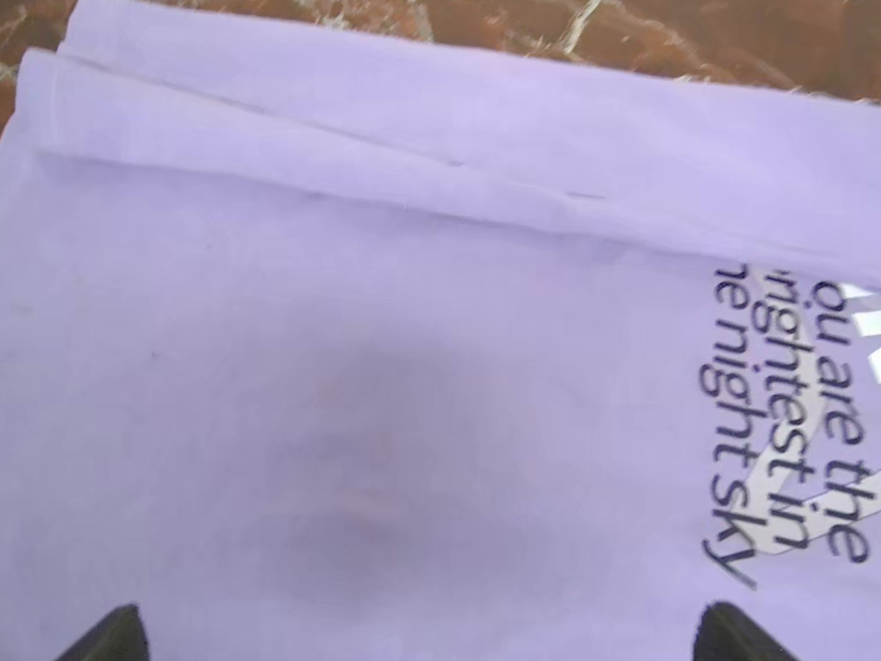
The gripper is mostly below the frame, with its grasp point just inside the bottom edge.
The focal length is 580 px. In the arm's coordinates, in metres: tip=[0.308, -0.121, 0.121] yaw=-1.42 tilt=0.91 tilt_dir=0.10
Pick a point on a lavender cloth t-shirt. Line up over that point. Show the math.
Lavender cloth t-shirt: pixel (421, 363)
Where the gripper would land: (392, 627)
Offset right in the picture ≈ 0.010 m
Offset up in the picture ≈ 0.085 m
Picture right, in the arm's axes = (cos(yaw), sin(yaw)) = (cos(-1.42), sin(-1.42)) = (0.150, -0.989)
Picture up, in the arm's axes = (-sin(yaw), cos(yaw)) = (0.989, 0.150)
Move = offset right × picture right + offset up × picture up = 0.010 × (0.150, -0.989) + 0.085 × (0.989, 0.150) = (0.086, 0.003) m
Goal = tip + move = (0.308, -0.121) + (0.086, 0.003) = (0.394, -0.118) m
Distance to move = √(0.086² + 0.003²) = 0.086 m
Lined up to begin with (within 0.02 m)? 0.086 ≥ 0.02, so no
